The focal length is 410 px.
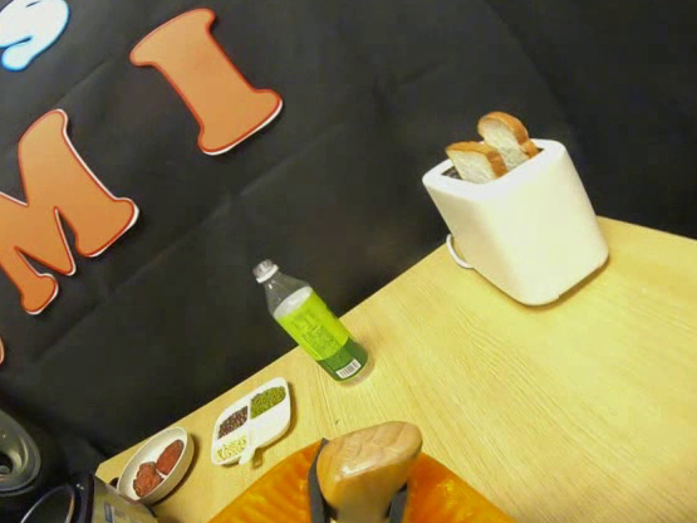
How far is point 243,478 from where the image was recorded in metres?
0.44

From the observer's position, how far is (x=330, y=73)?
0.66 metres

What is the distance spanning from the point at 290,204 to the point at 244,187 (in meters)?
0.09

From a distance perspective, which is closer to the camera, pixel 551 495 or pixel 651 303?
pixel 551 495

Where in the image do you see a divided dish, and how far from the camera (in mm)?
[253, 419], 558 mm

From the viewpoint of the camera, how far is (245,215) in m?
0.70

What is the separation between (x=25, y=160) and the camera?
576mm

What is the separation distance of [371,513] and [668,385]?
10.91 inches

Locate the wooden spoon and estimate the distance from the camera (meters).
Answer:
(368, 459), 0.099 meters

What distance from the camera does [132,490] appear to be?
52.5 cm

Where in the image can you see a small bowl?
[156,463]

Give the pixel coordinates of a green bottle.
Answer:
[315,321]

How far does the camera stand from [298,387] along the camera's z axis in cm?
59.8

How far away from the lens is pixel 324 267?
0.74m

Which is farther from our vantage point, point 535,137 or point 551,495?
point 535,137

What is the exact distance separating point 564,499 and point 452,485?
0.642 feet

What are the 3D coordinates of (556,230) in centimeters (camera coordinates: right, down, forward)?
(20.9, -3.5, 36.5)

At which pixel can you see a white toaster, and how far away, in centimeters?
(516,211), 35.8 centimeters

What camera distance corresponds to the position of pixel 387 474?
97 millimetres

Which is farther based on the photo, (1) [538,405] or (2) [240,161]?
(2) [240,161]

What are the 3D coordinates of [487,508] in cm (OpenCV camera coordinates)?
(3.8, 7.6, 8.5)

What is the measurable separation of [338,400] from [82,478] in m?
0.36
